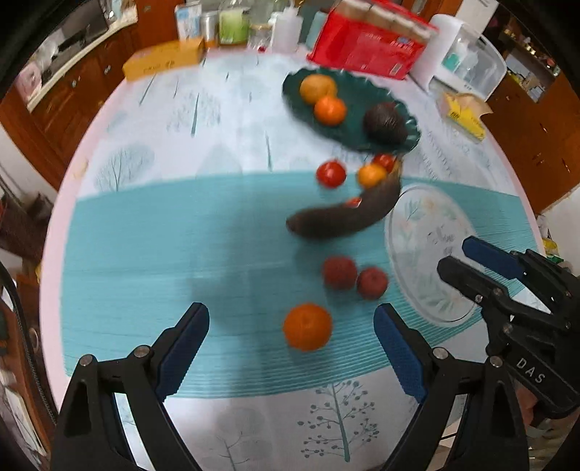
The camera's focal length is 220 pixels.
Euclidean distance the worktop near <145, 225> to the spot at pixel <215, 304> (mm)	115
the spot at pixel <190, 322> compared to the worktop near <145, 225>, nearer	spot at pixel <190, 322>
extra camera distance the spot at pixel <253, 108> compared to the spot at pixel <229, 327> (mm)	102
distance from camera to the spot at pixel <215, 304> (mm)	186
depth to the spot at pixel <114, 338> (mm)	156
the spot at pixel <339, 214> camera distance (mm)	198
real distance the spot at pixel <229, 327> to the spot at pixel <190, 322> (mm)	99
